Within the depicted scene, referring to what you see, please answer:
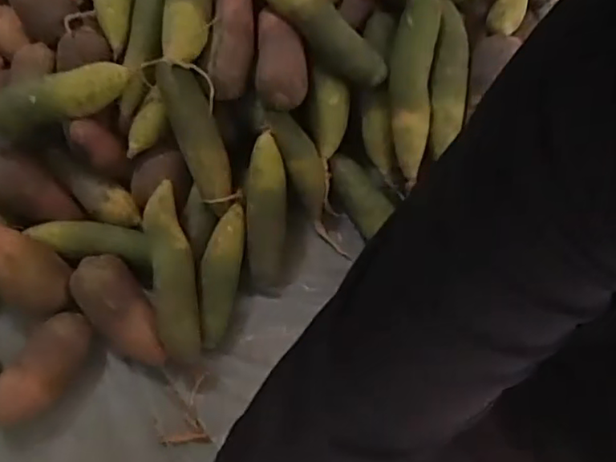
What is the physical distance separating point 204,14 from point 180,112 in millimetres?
132

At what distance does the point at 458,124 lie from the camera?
830 millimetres

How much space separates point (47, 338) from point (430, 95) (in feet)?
1.895

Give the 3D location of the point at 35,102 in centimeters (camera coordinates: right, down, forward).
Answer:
(-34.4, -16.2, 76.0)

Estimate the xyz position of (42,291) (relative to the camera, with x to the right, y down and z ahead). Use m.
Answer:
(-0.332, 0.076, 0.743)

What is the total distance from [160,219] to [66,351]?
0.652 feet

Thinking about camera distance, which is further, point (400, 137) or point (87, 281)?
point (400, 137)

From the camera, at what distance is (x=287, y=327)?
33.04 inches

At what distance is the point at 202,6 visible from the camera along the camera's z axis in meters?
0.793

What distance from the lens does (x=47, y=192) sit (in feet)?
2.620

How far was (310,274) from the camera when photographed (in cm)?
85.7

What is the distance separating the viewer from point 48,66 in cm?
83.9

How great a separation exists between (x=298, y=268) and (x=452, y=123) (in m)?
0.288

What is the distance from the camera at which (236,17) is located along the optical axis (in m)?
0.793

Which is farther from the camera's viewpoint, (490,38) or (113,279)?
(490,38)

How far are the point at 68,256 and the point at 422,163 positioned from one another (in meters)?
0.494

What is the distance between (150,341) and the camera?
2.416 ft

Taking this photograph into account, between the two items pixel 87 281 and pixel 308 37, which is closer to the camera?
pixel 87 281

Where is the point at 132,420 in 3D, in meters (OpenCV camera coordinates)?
(-0.225, 0.242, 0.756)

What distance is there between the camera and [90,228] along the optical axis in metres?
0.802

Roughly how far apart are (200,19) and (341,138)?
0.790 ft
